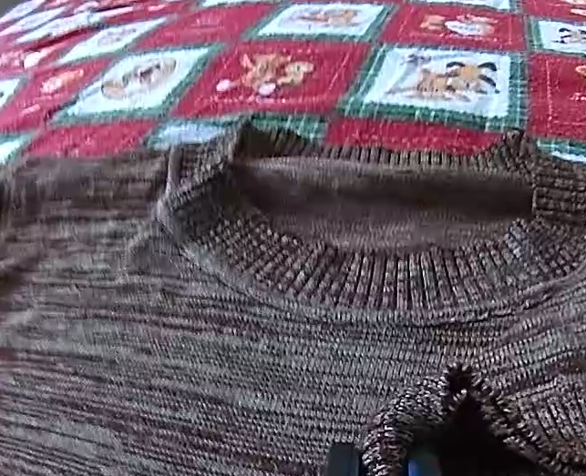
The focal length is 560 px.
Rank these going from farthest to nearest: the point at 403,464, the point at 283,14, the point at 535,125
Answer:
the point at 283,14 → the point at 535,125 → the point at 403,464

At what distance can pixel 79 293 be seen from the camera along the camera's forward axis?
0.646ft

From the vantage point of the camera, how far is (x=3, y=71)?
0.464 metres

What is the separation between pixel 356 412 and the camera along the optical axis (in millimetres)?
142

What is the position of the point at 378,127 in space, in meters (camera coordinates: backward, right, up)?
(-0.255, 0.038, 0.051)

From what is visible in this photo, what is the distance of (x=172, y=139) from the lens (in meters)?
0.271

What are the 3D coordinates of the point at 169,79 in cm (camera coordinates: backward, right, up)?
(-33.2, -7.8, 9.8)

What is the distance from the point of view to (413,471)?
0.320 ft

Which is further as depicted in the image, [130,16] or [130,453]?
[130,16]

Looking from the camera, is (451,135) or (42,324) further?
(451,135)

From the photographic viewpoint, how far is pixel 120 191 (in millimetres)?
230

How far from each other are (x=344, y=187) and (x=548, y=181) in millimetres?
74

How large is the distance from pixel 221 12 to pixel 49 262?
291 millimetres

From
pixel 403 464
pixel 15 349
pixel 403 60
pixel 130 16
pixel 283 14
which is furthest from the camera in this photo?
pixel 130 16

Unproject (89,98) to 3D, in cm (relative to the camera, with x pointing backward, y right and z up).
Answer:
(-33.9, -13.2, 9.2)

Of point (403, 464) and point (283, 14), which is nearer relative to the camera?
point (403, 464)

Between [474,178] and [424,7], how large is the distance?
0.245 m

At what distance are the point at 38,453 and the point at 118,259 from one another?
0.081 meters

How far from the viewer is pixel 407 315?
0.164m

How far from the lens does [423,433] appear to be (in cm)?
11.0

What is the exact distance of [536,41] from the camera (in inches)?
12.46

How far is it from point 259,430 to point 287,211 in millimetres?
90

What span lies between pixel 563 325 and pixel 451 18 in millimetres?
286
